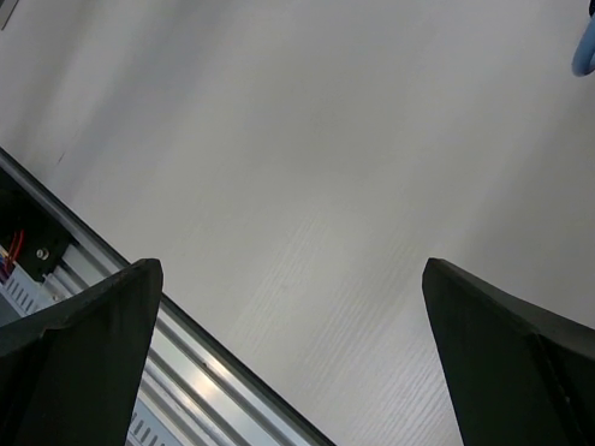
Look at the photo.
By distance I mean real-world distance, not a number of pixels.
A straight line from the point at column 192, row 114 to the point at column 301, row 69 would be 12.9 centimetres long.
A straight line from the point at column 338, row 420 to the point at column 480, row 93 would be 30.5 centimetres long.
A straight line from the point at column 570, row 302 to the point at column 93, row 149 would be 51.2 centimetres long.
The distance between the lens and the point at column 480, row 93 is 39.7 centimetres.
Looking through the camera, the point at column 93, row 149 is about 55.3 centimetres away.
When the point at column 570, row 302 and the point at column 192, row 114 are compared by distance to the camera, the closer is the point at column 570, row 302.
